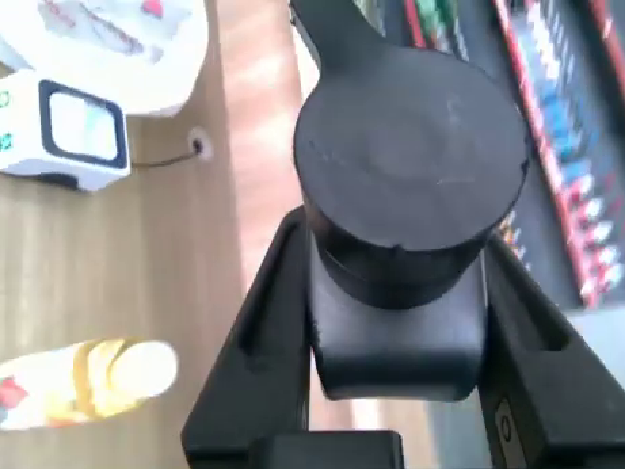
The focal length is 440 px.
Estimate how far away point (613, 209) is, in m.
2.06
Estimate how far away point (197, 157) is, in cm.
74.2
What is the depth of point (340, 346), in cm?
8.6
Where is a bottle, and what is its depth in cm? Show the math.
Pixel: (80, 384)
Edge pixels: (74, 345), (90, 421)
Span in pixels = √((90 − 74)² + (421 − 345)²) = 78 px
Physical span ≈ 5.9 cm
Depth = focal length × physical span / span in pixels = 440 × 5.9 / 78 = 33.3 cm
